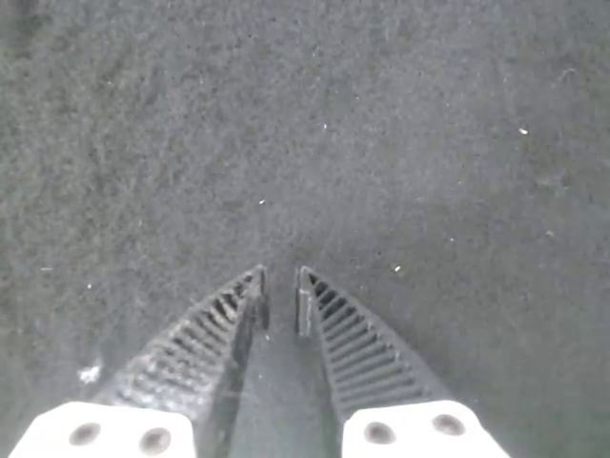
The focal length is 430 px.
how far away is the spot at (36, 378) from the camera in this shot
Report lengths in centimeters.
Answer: roughly 15 cm
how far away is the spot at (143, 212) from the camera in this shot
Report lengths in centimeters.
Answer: roughly 15 cm
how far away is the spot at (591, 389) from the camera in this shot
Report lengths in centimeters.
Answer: roughly 14 cm
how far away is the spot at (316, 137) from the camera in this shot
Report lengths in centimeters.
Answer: roughly 15 cm
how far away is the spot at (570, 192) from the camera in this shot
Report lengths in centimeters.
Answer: roughly 14 cm
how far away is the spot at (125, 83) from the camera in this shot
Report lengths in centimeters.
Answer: roughly 16 cm
